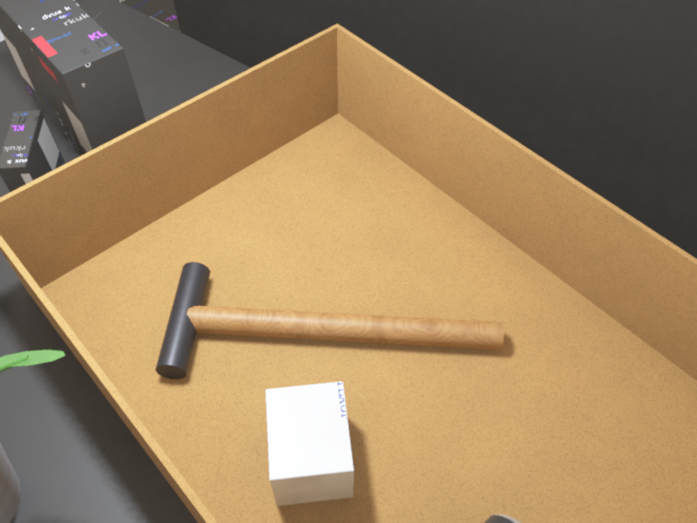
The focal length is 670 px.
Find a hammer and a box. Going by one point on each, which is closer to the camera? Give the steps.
Hammer: pixel (302, 326), depth: about 59.8 cm
Box: pixel (308, 444), depth: about 49.4 cm
Depths: 49.4 < 59.8
Closer: box
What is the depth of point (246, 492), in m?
0.532
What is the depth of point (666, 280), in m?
0.555
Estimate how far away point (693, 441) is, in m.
0.558
